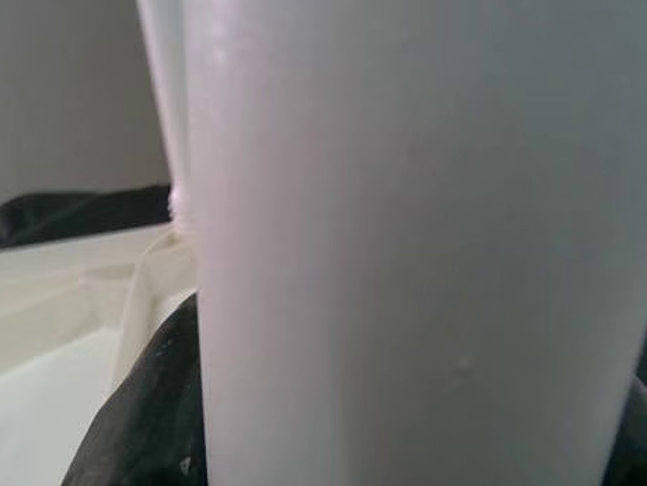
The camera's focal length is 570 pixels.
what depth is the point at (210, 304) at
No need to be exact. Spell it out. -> fifty-six millimetres
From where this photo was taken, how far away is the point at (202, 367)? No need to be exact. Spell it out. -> sixty-one millimetres
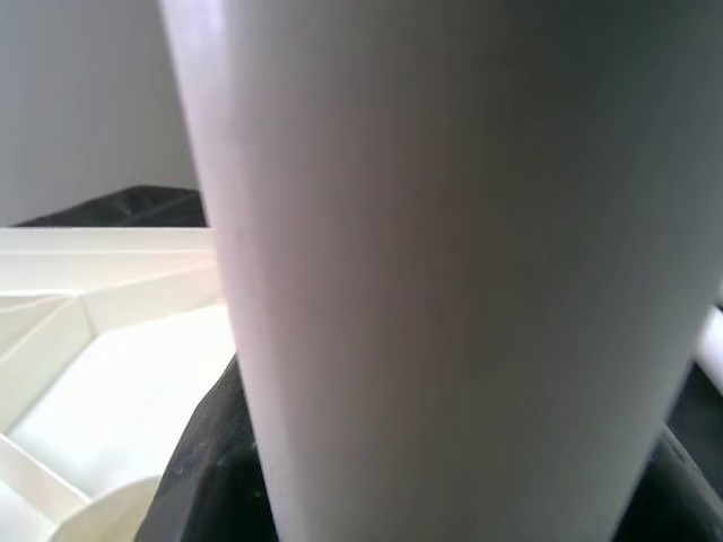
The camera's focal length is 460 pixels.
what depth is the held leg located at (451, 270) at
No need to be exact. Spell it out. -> forty-five millimetres
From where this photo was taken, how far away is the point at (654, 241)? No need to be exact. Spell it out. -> forty-six millimetres
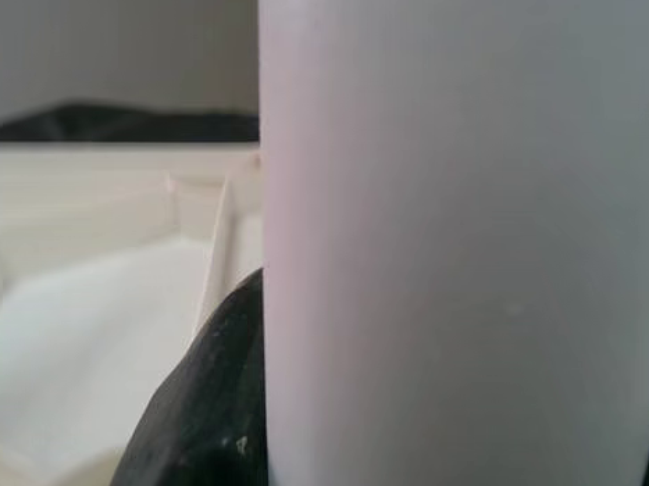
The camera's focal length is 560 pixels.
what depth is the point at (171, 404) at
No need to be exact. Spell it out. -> sixty-four millimetres
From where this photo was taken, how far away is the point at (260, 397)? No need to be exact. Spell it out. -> sixty-two millimetres
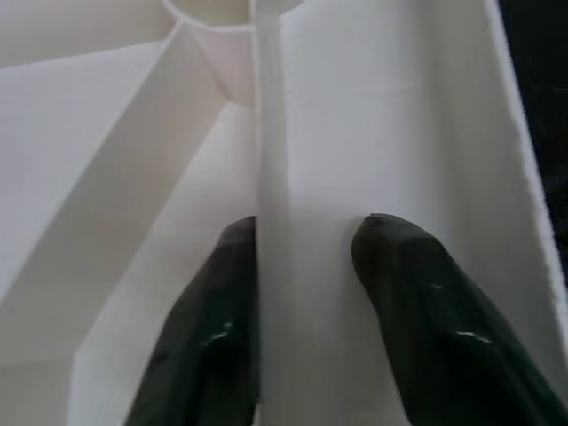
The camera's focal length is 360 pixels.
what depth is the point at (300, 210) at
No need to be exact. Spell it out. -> one hundred eleven millimetres
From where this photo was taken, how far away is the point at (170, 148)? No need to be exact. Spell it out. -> one hundred sixteen millimetres
